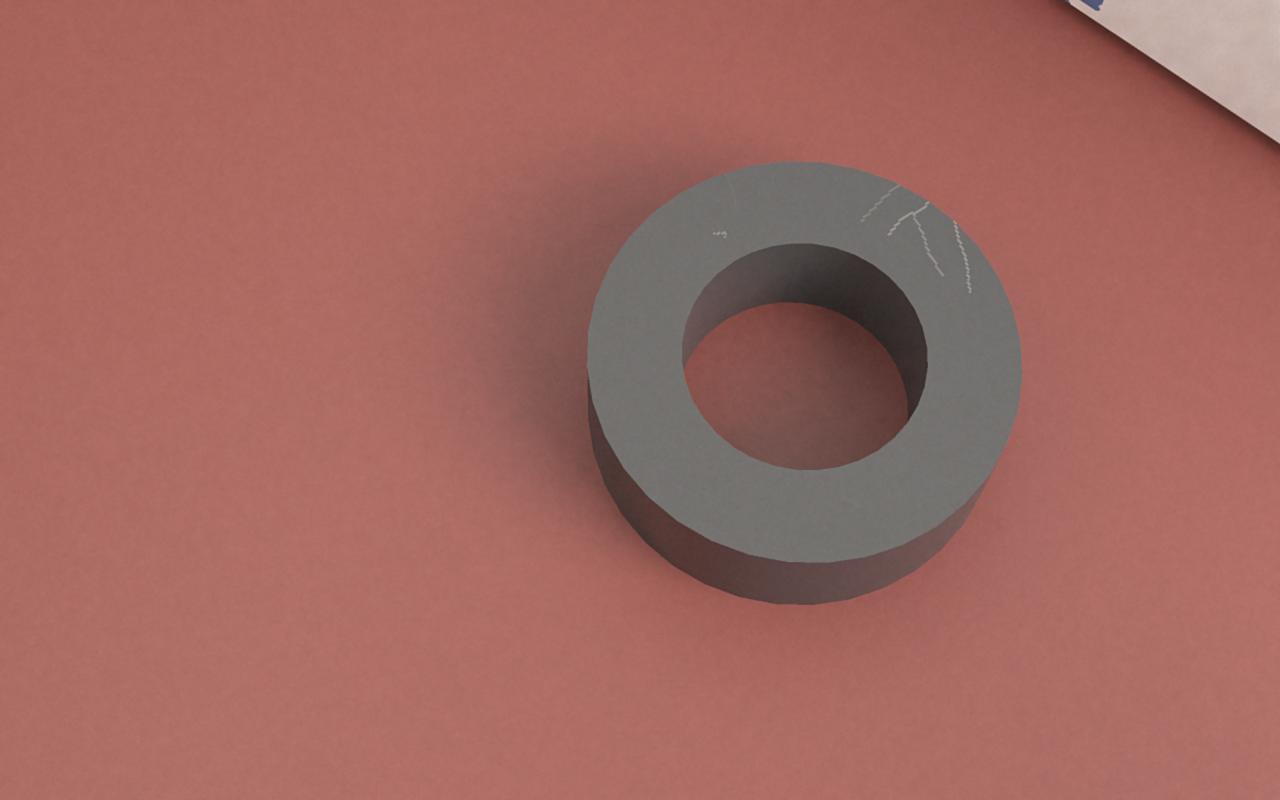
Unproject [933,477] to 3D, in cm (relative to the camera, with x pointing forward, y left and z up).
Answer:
(26.4, -3.7, -1.0)

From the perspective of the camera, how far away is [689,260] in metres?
0.27

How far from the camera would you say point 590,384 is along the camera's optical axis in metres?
0.27

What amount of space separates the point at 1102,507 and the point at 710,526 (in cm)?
5.8

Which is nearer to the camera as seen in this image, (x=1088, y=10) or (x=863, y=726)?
(x=863, y=726)

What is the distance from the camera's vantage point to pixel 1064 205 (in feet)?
0.98

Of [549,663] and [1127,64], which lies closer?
[549,663]

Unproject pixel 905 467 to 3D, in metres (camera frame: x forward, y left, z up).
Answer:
(0.264, -0.034, -0.009)

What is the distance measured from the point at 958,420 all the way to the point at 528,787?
7.3 cm

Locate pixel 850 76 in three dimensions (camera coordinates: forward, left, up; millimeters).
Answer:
(307, -31, 48)

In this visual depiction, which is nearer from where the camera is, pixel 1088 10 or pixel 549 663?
pixel 549 663

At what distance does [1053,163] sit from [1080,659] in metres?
0.07

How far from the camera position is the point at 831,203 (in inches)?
10.94

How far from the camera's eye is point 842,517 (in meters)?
0.26

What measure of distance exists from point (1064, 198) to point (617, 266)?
70 millimetres

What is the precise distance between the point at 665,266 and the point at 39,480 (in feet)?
0.29

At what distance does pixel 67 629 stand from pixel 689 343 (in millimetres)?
91

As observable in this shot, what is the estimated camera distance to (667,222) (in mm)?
276

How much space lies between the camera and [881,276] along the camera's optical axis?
0.28m

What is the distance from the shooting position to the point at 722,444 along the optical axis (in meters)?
0.27

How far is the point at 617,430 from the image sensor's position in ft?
0.87
